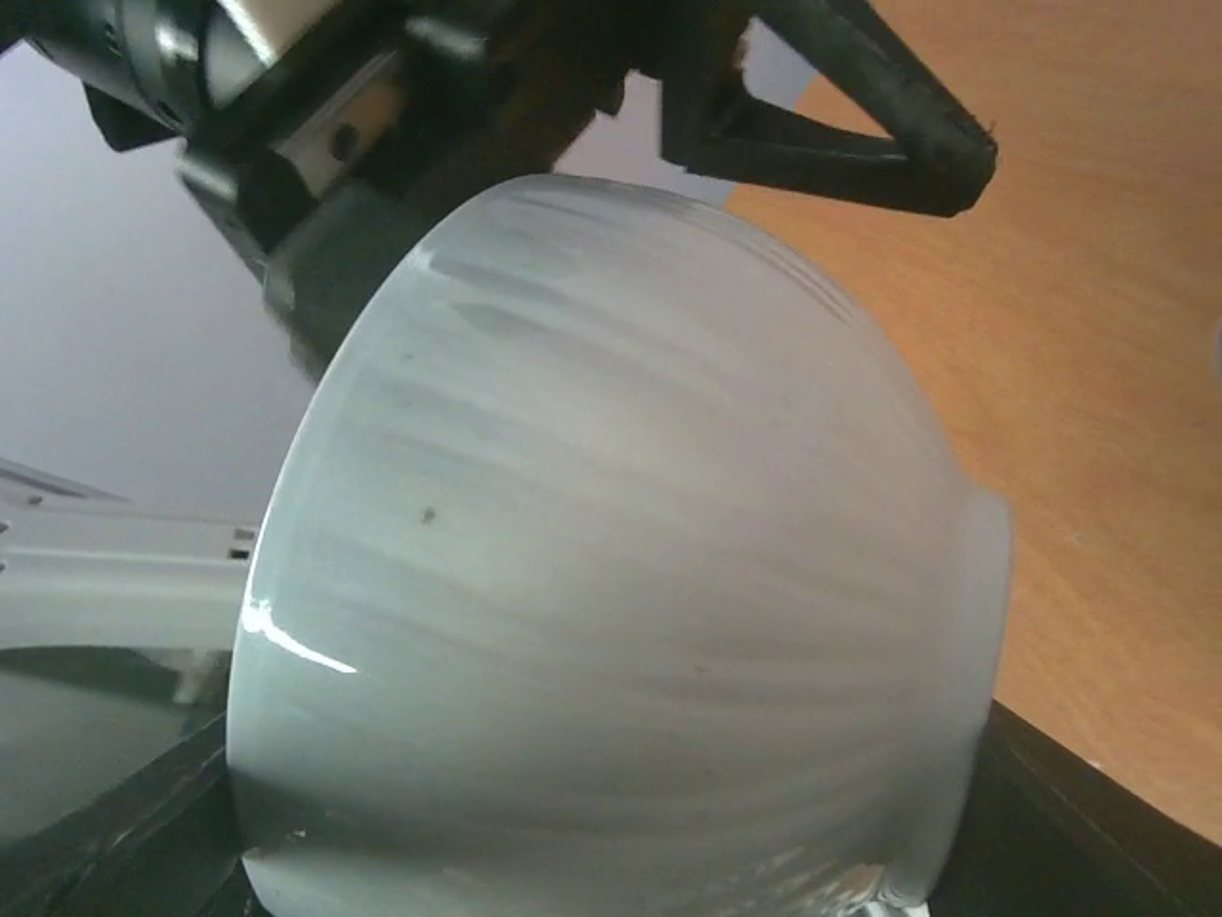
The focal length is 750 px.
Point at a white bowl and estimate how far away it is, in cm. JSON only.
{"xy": [625, 610], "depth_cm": 6.6}
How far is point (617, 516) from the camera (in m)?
0.068
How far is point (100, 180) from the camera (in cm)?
47.5
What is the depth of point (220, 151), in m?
0.107
